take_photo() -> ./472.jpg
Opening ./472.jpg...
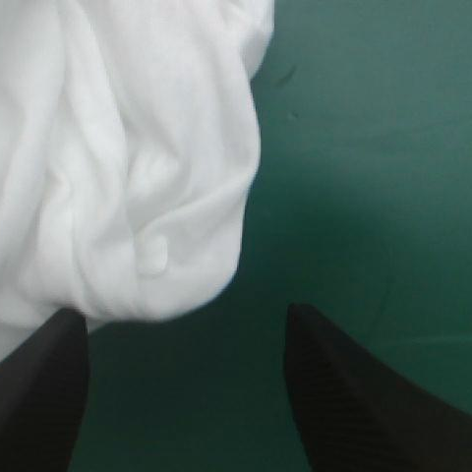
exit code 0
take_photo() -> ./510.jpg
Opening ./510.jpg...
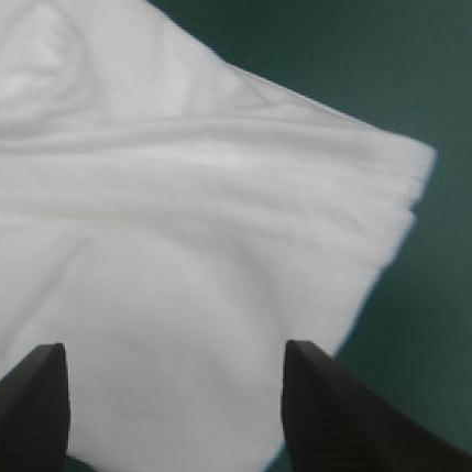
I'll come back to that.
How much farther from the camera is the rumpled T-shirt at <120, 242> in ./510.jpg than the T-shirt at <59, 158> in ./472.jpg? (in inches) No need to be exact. 5
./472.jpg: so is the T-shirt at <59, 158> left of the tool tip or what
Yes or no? yes
